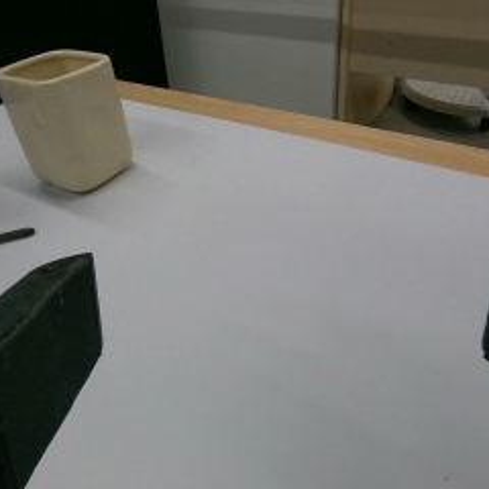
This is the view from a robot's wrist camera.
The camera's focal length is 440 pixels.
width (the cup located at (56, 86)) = 96 mm
